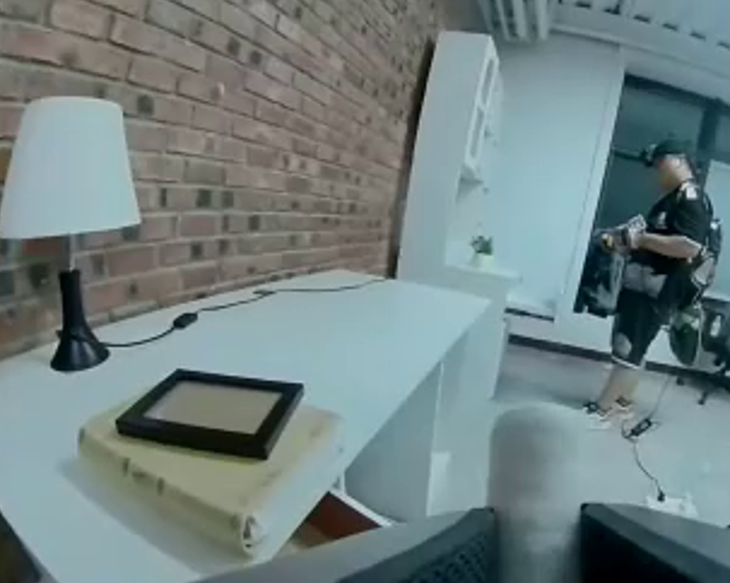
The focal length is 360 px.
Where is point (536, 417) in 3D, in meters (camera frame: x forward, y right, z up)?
(0.098, 0.050, -0.039)

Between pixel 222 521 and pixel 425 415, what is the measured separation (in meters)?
0.82

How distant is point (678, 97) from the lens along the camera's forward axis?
2.28m

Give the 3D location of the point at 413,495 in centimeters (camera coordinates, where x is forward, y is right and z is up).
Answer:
(106.9, 11.3, -64.0)

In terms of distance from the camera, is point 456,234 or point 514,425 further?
point 456,234

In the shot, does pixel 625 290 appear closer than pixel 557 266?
Yes

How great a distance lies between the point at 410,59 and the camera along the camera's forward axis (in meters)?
1.61

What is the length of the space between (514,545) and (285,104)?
117.3 cm

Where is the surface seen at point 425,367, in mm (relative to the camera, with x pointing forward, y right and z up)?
(629, 99, -131)

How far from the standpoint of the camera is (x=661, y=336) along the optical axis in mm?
2333

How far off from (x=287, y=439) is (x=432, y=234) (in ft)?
5.13

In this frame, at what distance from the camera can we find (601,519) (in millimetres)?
69

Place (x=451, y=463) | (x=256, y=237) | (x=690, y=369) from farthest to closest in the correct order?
(x=690, y=369) > (x=451, y=463) > (x=256, y=237)

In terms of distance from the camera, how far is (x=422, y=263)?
1.83m

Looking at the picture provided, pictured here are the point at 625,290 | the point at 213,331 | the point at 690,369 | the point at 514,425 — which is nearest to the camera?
the point at 514,425

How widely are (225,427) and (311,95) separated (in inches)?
42.46

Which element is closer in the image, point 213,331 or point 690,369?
point 213,331

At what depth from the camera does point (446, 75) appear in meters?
1.66

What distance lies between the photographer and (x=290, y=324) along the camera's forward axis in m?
0.81

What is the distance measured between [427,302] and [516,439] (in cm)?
100.2

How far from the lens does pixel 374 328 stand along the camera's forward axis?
0.82 metres

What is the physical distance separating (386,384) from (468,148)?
4.884 feet

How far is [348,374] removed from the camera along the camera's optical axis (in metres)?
0.59
